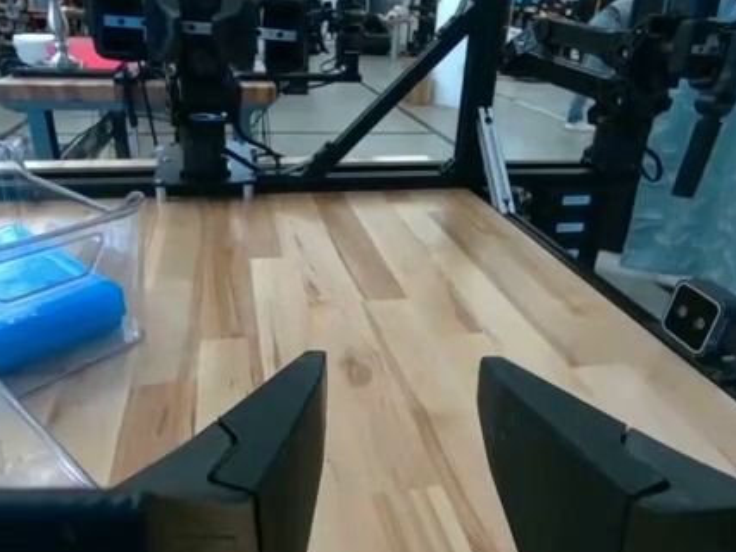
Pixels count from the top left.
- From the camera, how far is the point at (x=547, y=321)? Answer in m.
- approx. 0.467m
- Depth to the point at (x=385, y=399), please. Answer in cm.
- approx. 36.7cm
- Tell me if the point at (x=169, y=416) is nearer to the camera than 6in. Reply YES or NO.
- NO
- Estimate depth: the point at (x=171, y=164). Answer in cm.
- approx. 73.7cm
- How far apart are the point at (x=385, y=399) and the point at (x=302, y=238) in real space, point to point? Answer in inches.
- approx. 11.2in
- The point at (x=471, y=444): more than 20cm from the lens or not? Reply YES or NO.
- YES
